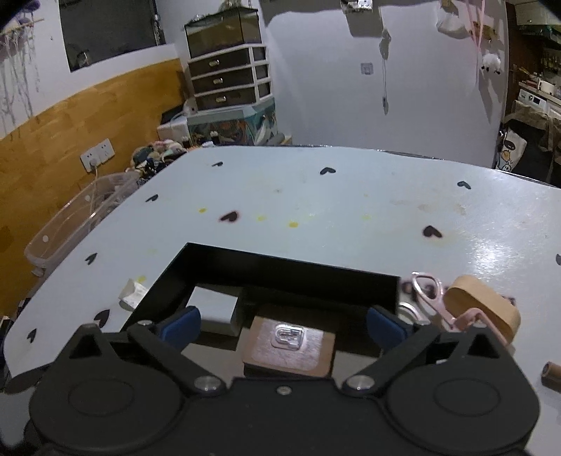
sensor-to-surface at (273, 383) distance - 6 centimeters
distance from camera to the surface at (397, 53) - 83 centimeters
the surface at (269, 293) z-depth - 24 centimeters
proximity winner the surface at (225, 316) vs the surface at (287, 443) - the surface at (287, 443)
